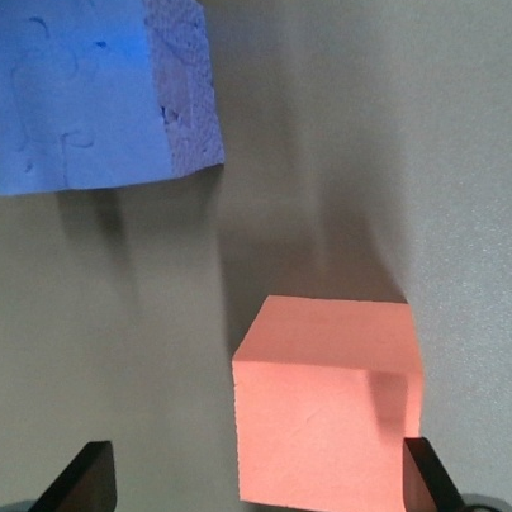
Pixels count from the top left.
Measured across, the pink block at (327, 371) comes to 6.1 cm.
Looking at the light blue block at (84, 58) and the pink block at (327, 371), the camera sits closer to the light blue block.
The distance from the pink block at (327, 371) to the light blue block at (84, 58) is 11.8 cm.
